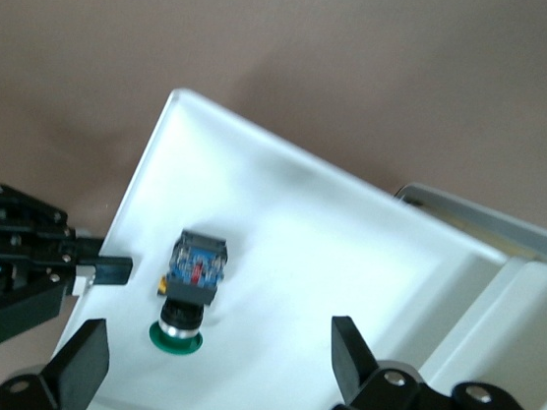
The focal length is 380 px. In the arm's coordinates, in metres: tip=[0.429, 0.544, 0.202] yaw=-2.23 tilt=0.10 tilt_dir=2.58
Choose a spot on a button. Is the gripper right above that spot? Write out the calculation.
Button: pixel (189, 287)
Spot straight below the gripper: (227, 222)
Error right in the picture ≈ -0.029 m
Error up in the picture ≈ -0.045 m
Picture right, in the arm's axes = (cos(yaw), sin(yaw)) = (cos(-2.23), sin(-2.23)) = (-0.612, -0.790)
Picture up, in the arm's axes = (-sin(yaw), cos(yaw)) = (0.790, -0.612)
Move = error right × picture right + error up × picture up = -0.029 × (-0.612, -0.790) + (-0.045) × (0.790, -0.612) = (-0.018, 0.050) m
Target = tip + move = (0.429, 0.544) + (-0.018, 0.050) = (0.411, 0.594) m
Distance to move = √((-0.018)² + 0.050²) = 0.053 m
Lined up (within 0.02 m)? 0.053 ≥ 0.02, so no
